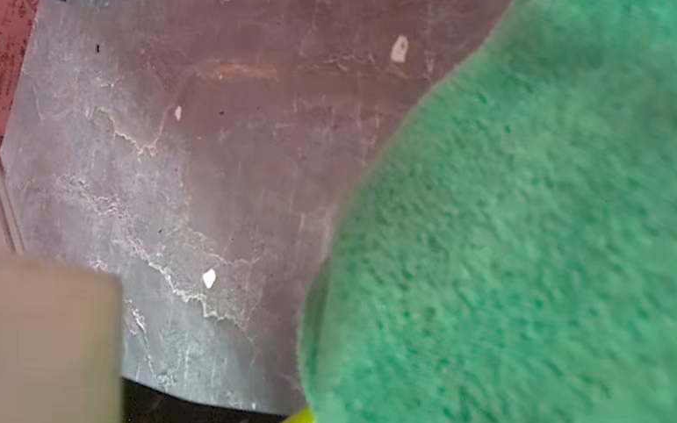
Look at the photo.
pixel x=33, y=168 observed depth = 0.48m
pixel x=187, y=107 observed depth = 0.27m
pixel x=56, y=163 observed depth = 0.42m
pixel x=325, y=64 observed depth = 0.19m
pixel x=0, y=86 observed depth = 0.61m
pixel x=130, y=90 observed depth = 0.33m
